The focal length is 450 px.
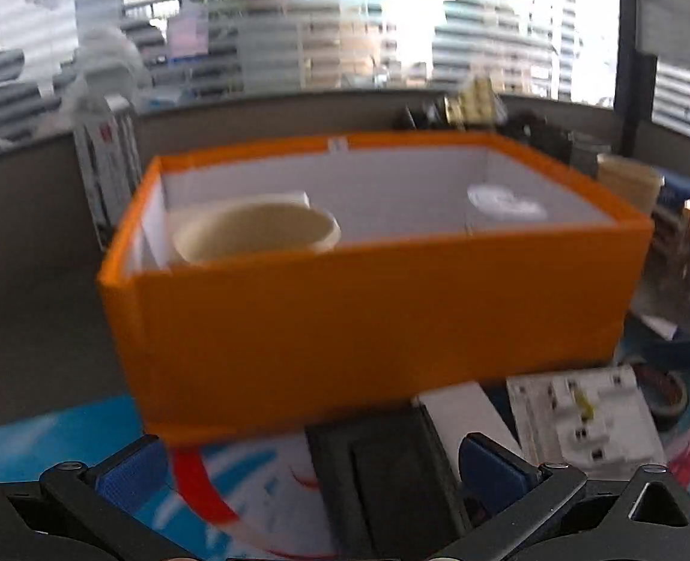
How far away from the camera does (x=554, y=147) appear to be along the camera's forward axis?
43.7 cm

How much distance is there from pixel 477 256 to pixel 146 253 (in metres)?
0.17

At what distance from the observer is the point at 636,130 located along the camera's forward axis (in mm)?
570

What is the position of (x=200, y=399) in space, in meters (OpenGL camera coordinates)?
(-0.066, -0.054, -0.192)

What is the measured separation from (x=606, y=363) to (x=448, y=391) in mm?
134

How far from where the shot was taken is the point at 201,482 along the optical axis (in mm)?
193

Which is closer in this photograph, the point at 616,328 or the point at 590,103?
the point at 616,328

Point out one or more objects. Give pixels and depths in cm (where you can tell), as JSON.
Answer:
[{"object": "orange box", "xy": [374, 330], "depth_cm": 19.3}, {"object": "beige cup", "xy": [254, 230], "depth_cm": 22.7}, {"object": "colourful mat", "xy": [14, 456], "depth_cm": 19.2}, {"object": "black rectangular case", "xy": [386, 486]}]

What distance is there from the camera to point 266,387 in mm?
195

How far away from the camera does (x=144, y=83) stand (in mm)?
381

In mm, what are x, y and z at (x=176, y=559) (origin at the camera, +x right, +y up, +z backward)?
(-27, -45, -59)

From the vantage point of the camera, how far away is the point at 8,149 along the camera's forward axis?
348mm

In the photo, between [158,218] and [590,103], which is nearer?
[158,218]

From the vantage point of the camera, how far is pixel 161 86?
15.31 inches

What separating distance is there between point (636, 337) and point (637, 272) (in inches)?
3.64

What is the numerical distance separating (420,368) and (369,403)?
3.1cm

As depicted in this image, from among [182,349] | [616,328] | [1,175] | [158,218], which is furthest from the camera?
[1,175]

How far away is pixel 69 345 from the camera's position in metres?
0.29
